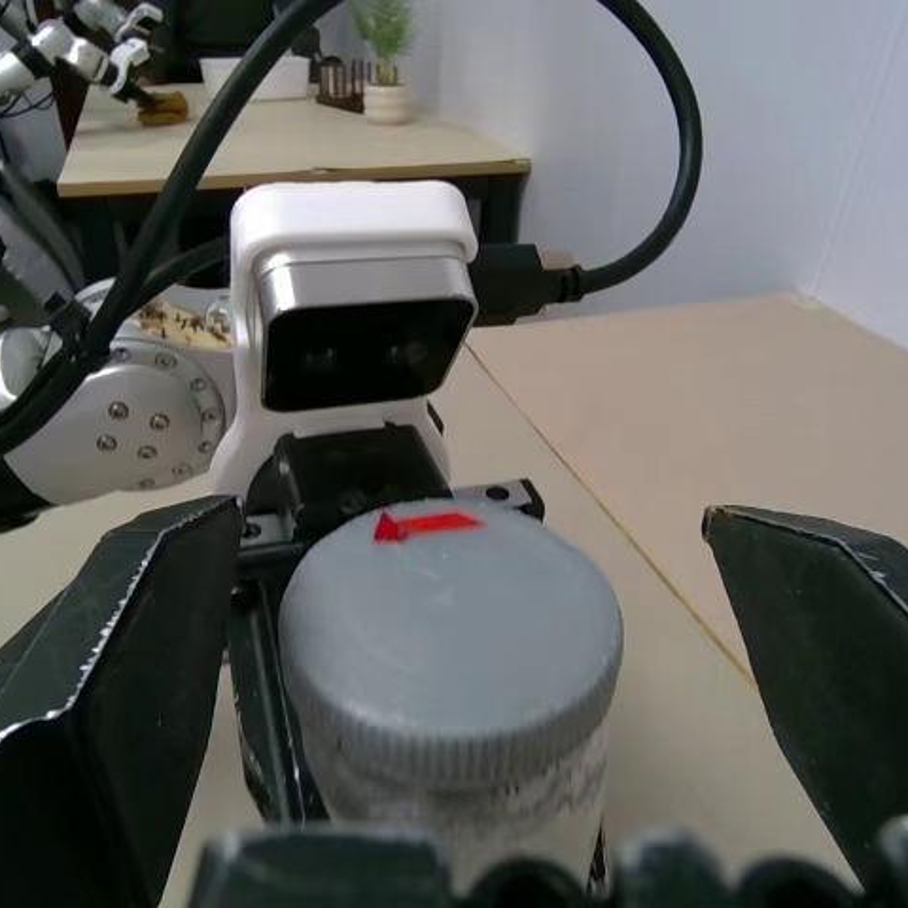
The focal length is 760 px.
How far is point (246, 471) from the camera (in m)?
0.177
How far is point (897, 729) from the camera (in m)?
0.067
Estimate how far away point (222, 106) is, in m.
0.142
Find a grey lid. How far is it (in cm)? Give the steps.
Location: (447, 634)
Edge pixels: (282, 643), (621, 643)
Apparent size = 621 - 282 = 339 px
Actual size ≈ 4.3 cm
Depth = focal length * actual size / apparent size = 760 * 4.3 / 339 = 9.6 cm
